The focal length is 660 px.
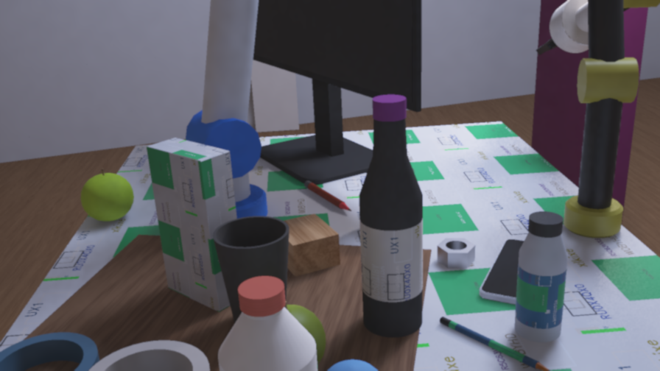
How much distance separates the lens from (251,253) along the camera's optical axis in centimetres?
61.6

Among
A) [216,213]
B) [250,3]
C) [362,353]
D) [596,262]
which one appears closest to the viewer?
[362,353]

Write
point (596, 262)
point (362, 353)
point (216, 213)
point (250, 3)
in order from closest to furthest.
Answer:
1. point (362, 353)
2. point (216, 213)
3. point (596, 262)
4. point (250, 3)

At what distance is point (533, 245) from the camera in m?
0.60

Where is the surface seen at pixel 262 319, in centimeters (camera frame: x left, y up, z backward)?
(4.3, -8.6, -42.4)

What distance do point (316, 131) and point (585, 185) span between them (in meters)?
0.50

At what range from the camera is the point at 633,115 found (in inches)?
63.31

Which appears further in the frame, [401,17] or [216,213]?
[401,17]

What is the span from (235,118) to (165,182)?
0.20 meters

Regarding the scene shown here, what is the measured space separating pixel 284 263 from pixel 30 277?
68.55 inches

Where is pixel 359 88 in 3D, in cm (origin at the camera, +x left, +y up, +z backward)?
(-4.4, 14.6, -99.3)

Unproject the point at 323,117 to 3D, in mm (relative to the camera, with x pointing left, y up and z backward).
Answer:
(12, 117, -1132)

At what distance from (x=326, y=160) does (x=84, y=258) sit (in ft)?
1.43

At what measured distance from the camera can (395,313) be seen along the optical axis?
24.95 inches

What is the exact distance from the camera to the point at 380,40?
91.6cm

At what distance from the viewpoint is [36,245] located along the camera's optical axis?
2338 mm

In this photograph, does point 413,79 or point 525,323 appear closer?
point 525,323

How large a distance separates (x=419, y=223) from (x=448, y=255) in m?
0.16

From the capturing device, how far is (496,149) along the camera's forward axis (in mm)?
1165

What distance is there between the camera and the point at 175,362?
22.15 inches

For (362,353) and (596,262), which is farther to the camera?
(596,262)

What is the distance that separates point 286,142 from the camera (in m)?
1.23

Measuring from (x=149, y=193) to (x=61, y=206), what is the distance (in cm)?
182.0
